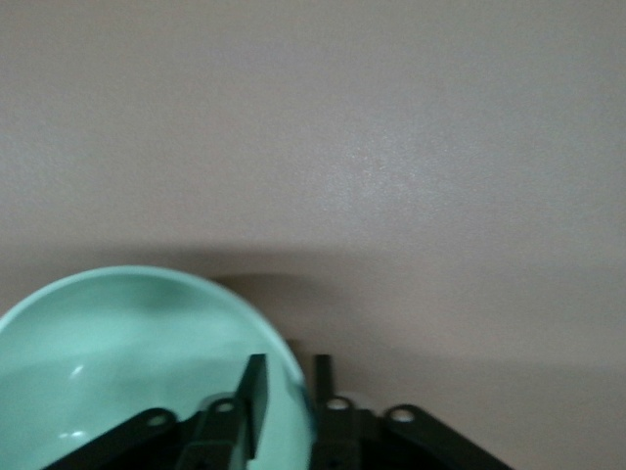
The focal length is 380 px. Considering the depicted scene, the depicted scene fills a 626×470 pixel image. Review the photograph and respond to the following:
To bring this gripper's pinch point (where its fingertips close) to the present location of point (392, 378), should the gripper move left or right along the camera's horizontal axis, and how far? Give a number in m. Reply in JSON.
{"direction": "right", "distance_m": 0.050}

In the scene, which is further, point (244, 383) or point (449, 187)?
point (449, 187)

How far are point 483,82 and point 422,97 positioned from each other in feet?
0.104

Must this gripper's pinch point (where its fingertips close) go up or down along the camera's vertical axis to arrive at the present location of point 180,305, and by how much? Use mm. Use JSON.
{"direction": "up", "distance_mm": 28}

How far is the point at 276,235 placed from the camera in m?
0.188

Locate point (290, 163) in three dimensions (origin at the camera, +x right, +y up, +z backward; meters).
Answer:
(-0.013, 0.036, -0.187)

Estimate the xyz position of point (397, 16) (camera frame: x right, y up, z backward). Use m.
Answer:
(0.041, 0.109, -0.186)

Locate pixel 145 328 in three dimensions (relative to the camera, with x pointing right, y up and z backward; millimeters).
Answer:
(-79, -42, -174)

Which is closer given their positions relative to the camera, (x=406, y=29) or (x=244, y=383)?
(x=244, y=383)

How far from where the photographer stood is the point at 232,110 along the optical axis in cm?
18.6

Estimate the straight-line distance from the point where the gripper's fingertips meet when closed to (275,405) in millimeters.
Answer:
21

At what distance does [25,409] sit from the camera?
0.515ft

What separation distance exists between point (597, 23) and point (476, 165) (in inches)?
3.64

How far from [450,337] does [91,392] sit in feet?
0.569

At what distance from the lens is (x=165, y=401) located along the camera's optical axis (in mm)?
179

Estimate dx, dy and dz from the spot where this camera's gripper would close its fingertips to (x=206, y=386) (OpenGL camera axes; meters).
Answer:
(-0.041, -0.011, -0.015)

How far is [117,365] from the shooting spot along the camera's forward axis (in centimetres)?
17.5

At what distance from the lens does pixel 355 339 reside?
19.0 centimetres

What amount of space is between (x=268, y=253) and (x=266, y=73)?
0.088 m

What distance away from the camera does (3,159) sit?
186 mm

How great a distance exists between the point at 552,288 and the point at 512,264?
2.4cm

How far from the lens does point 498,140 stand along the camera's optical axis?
0.188m

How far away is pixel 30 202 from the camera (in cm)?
18.6

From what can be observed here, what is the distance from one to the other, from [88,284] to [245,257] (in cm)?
6.9

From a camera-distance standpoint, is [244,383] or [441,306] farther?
[441,306]
